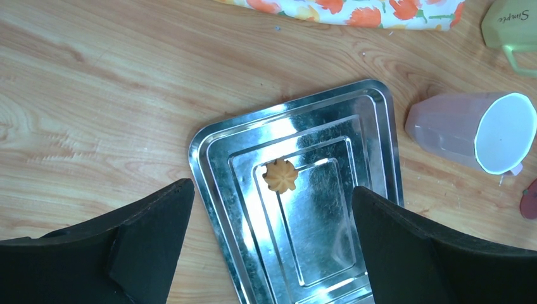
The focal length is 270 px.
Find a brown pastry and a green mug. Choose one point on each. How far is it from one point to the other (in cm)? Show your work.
Brown pastry: at (280, 177), depth ≈ 33.1 cm
Green mug: at (510, 21), depth ≈ 32.6 cm
Difference across the image ≈ 33.4 cm
Depth difference = 33.1 - 32.6 = 0.5 cm
Distance = sqrt(difference across the image^2 + depth difference^2) = sqrt(33.4^2 + 0.5^2) = 33.4 cm
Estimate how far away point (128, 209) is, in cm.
9.9
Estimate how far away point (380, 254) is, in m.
0.110
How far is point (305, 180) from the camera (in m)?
0.348
